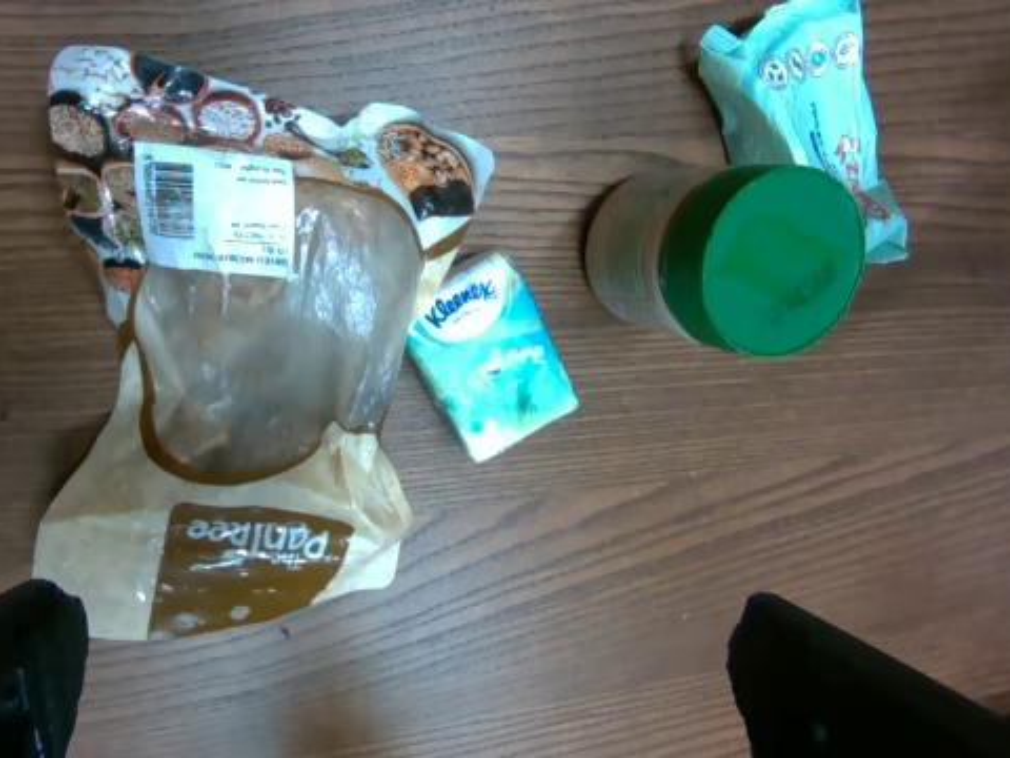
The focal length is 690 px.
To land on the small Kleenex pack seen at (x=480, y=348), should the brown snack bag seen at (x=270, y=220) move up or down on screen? Down.
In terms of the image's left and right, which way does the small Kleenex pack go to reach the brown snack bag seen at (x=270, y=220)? Left.
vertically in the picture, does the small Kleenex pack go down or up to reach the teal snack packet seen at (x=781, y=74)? Up.
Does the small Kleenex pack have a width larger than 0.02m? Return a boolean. True
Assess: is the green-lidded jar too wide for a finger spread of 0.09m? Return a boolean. False
